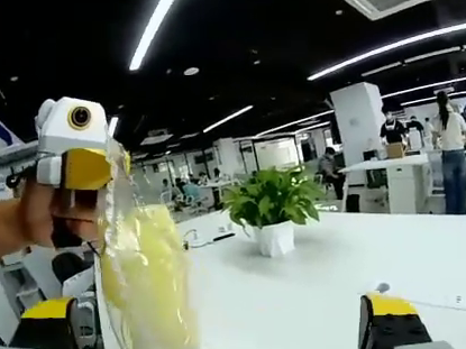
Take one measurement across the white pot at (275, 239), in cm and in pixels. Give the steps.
Physical span: about 13.3 cm
Edge pixels: (258, 244), (294, 237)
Span in the image = sqrt((294 - 258)^2 + (244 - 237)^2) = 37 px
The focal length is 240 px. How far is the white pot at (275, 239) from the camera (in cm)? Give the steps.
Distance from the camera = focal length * physical span / span in the image = 240 * 13.3 / 37 = 86.3 cm
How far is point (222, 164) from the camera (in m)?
5.749
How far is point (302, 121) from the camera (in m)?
5.645
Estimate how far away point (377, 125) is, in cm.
436.0
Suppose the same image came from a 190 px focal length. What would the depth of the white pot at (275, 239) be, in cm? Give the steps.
Distance from the camera = focal length * physical span / span in the image = 190 * 13.3 / 37 = 68.3 cm
